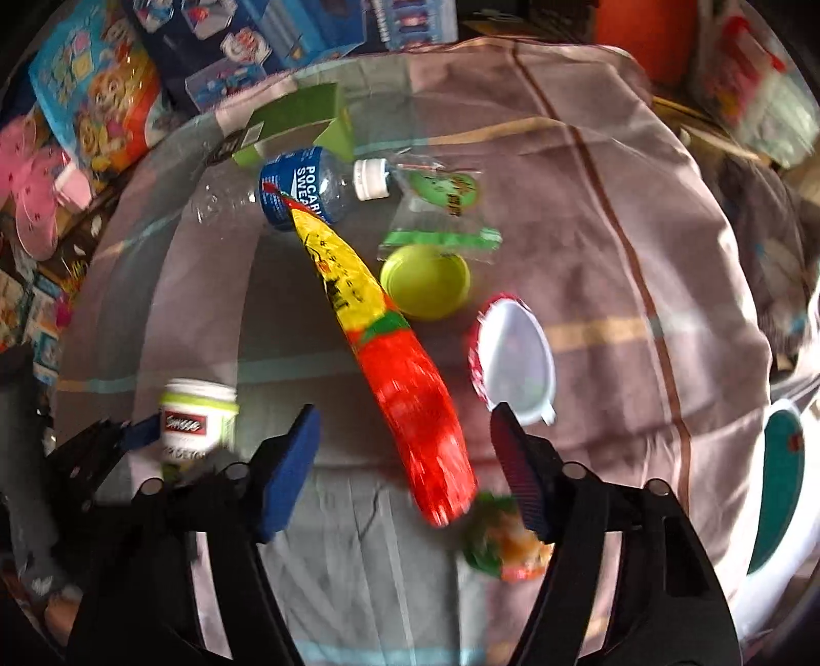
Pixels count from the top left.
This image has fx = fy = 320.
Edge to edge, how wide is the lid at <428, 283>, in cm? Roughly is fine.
6 centimeters
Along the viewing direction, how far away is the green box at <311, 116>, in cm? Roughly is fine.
21 centimeters
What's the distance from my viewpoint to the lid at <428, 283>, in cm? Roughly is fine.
20 centimeters
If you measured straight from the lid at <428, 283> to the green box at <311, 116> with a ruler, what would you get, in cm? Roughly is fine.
17 centimeters
